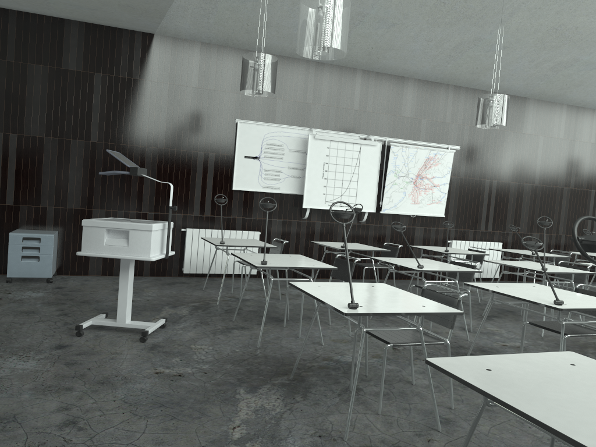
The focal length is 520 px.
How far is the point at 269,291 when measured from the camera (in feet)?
13.7

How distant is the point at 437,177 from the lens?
8.37 metres

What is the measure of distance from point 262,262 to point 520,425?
2.11 metres

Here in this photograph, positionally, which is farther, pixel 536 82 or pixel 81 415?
pixel 536 82

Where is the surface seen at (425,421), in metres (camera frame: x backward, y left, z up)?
(-2.92, -0.72, -1.12)

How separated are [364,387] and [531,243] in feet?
4.94

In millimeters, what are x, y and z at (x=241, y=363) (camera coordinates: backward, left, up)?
(-3684, 401, -999)

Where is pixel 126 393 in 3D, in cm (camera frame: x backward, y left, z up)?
(-301, 100, -99)

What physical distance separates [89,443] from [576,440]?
81.6 inches

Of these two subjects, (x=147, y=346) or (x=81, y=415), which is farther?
(x=147, y=346)

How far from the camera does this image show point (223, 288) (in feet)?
21.5

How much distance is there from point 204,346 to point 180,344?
0.19 meters

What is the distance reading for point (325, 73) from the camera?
7755 millimetres

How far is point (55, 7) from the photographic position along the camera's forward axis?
19.0 feet

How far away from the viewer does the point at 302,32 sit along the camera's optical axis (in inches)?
142

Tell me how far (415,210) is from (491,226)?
162cm

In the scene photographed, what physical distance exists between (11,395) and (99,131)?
14.8 ft

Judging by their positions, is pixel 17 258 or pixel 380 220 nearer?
pixel 17 258

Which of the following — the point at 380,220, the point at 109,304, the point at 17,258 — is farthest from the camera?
the point at 380,220

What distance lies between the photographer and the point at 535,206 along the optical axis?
30.4 ft

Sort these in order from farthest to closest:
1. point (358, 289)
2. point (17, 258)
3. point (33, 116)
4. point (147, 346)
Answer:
1. point (33, 116)
2. point (17, 258)
3. point (147, 346)
4. point (358, 289)

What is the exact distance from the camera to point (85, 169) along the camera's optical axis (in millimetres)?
6668

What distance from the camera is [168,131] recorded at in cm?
700
